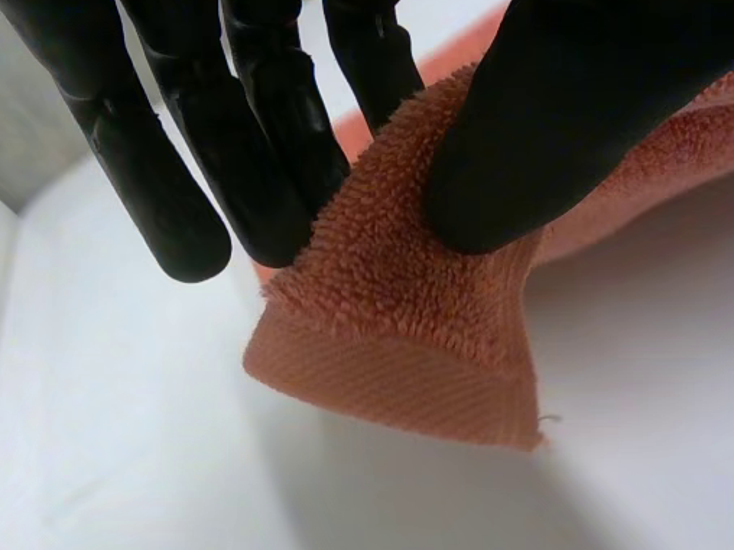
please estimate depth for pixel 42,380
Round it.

That's 0.39 metres.

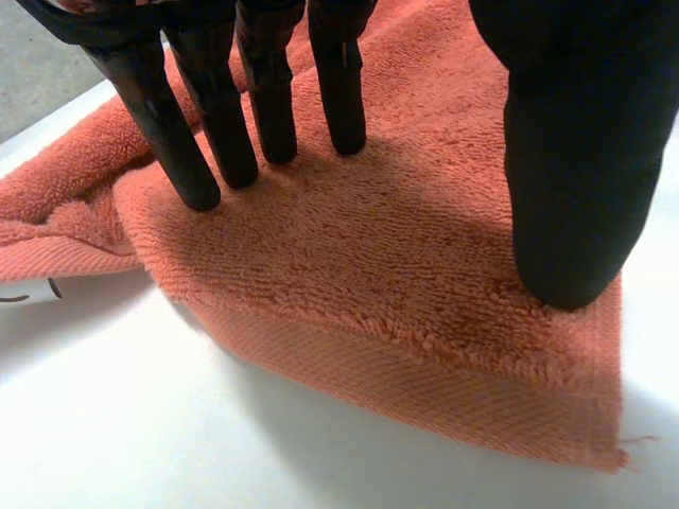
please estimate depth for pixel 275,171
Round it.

That's 0.16 metres.

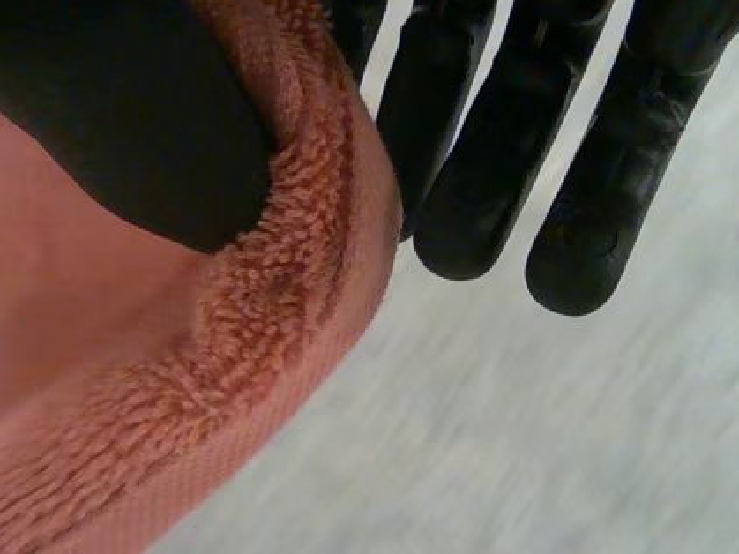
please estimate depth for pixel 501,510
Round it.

That's 0.49 metres.

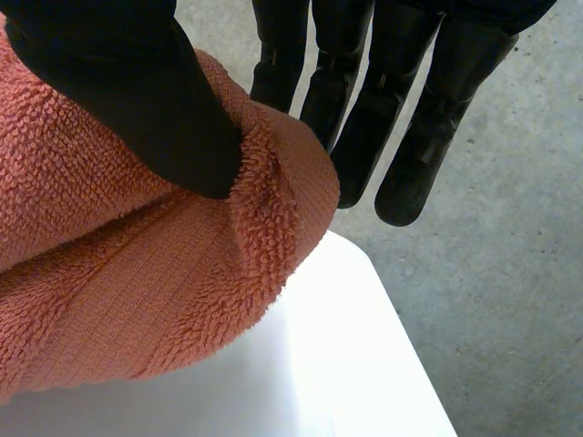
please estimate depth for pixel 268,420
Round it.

That's 0.21 metres.

